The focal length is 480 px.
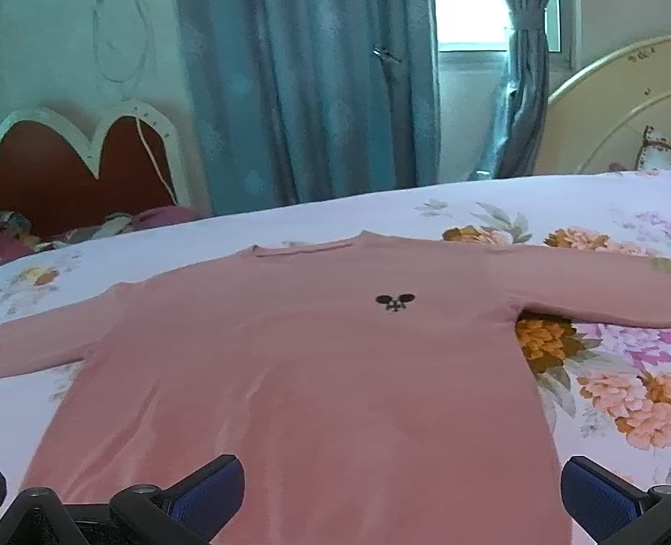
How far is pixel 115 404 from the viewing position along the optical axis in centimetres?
46.4

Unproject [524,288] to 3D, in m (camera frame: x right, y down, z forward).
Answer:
(0.223, 0.016, 0.541)

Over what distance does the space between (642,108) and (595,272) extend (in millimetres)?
1326

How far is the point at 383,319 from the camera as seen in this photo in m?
0.533

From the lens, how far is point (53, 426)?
44.5cm

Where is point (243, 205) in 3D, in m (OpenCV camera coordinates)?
(-0.345, -0.256, 1.777)

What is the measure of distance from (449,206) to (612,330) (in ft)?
1.278

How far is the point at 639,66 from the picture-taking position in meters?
1.374

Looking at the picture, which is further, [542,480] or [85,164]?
[85,164]

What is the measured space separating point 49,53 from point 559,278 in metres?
2.088

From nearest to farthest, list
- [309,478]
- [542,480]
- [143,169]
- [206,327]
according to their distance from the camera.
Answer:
[542,480] < [309,478] < [206,327] < [143,169]

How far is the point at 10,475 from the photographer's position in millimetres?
386

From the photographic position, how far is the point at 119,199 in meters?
1.838

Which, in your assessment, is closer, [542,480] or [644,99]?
[542,480]

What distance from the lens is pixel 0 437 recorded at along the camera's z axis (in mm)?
441

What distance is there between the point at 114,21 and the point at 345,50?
0.944 meters

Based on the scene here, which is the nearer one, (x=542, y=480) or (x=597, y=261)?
(x=542, y=480)

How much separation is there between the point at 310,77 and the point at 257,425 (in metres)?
1.416

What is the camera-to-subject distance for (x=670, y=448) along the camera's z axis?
299 millimetres

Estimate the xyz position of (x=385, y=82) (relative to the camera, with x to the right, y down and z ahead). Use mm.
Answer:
(146, -635, 1516)

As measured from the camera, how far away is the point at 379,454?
0.355 m

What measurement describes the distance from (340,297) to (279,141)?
4.000 feet

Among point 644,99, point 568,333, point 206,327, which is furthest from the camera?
point 644,99
